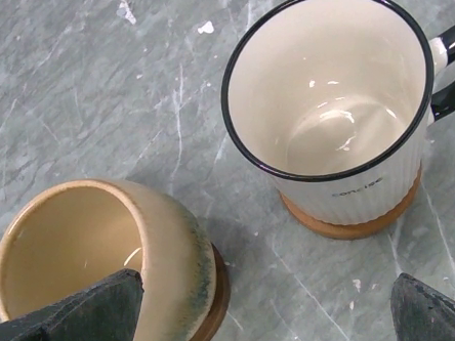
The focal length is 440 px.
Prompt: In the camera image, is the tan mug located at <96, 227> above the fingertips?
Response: Yes.

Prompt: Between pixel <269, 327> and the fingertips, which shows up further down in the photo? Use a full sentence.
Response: In the photo, pixel <269, 327> appears further down.

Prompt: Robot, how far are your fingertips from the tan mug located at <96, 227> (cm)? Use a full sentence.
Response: From the fingertips, the distance to the tan mug located at <96, 227> comes to 14.6 centimeters.

